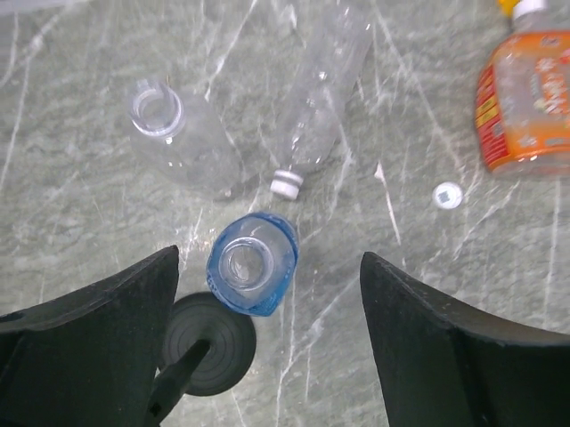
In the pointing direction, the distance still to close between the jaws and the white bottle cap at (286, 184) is 17.1 centimeters.
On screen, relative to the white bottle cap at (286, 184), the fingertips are lower.
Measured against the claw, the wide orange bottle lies right.
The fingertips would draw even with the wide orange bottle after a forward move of 23.8 centimeters.
